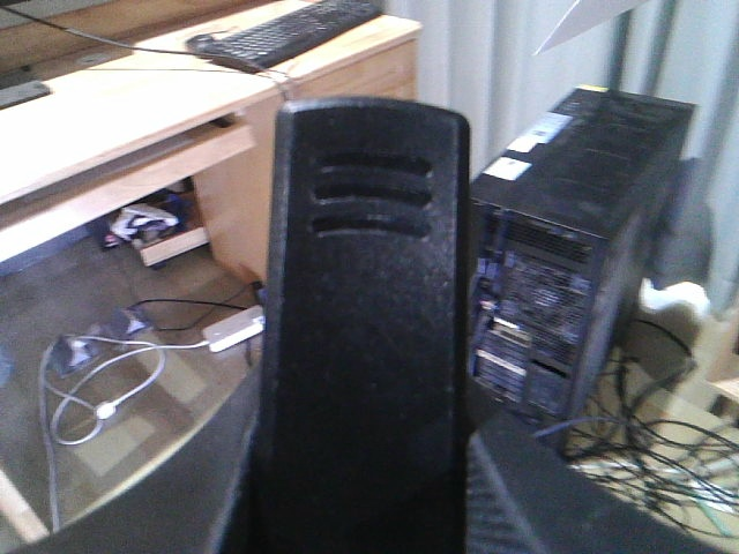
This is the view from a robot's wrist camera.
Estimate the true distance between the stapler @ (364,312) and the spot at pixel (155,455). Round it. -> 1.3 m.
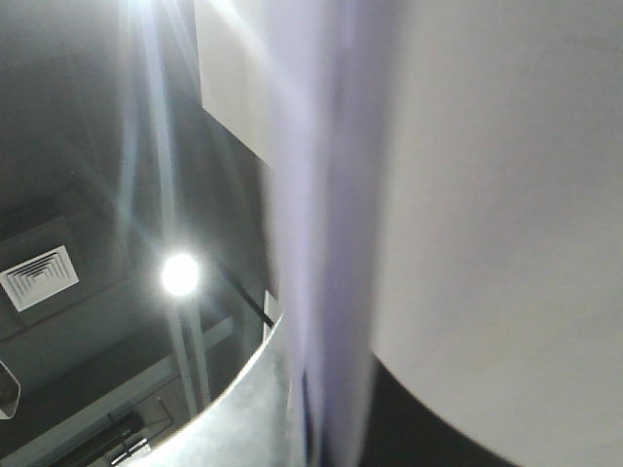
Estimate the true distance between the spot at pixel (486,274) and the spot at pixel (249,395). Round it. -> 0.4 m.
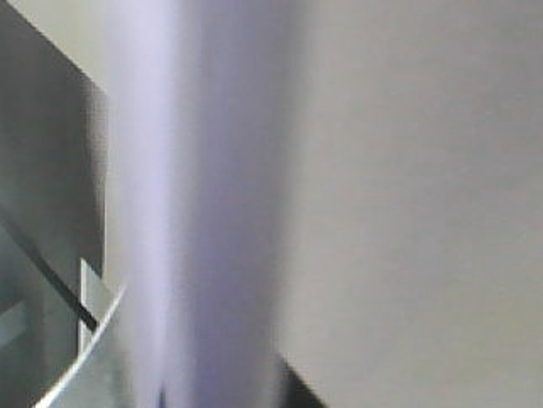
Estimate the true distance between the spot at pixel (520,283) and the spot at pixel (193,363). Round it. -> 0.3 m.
